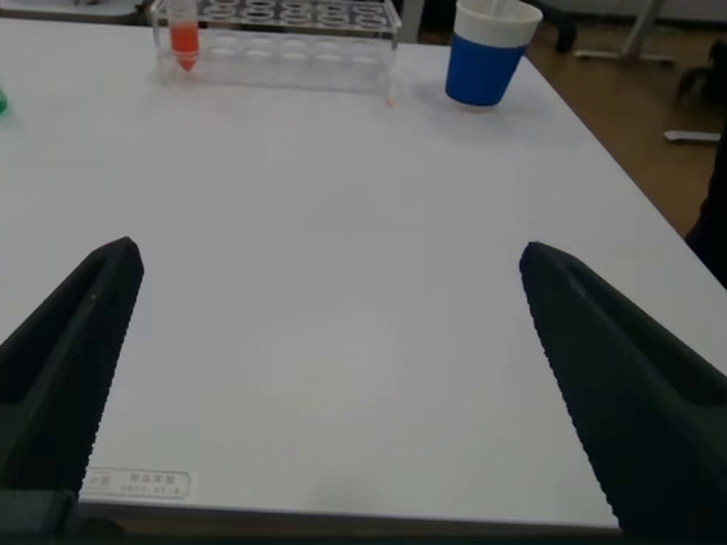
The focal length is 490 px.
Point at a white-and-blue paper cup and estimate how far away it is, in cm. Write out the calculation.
Location: (491, 37)
Opposite edges: (452, 47), (521, 57)
Size in the image = sqrt((521 - 452)**2 + (57 - 47)**2) = 70 px
Real size ~ 6.4 cm
Distance = focal length * real size / size in the image = 490 * 6.4 / 70 = 44.8 cm
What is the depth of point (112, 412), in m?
0.240
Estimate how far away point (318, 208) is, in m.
0.369
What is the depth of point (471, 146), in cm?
44.8
